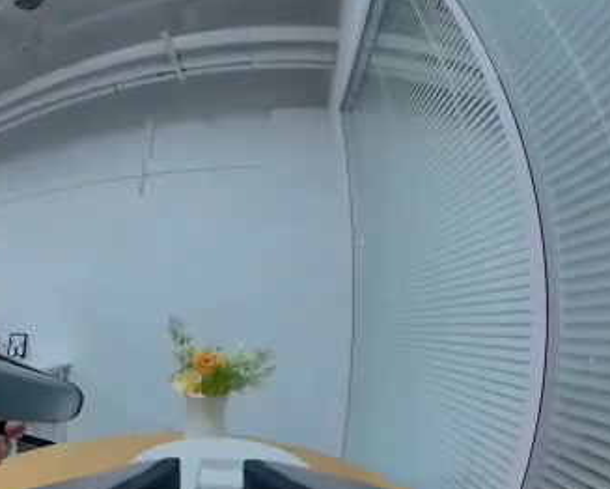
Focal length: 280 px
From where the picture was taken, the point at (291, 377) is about 1.57 m away.
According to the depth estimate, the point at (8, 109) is 1.45 m from the camera.
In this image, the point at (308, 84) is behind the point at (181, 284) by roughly 0.50 m.
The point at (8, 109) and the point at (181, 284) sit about 2.10 m from each other.
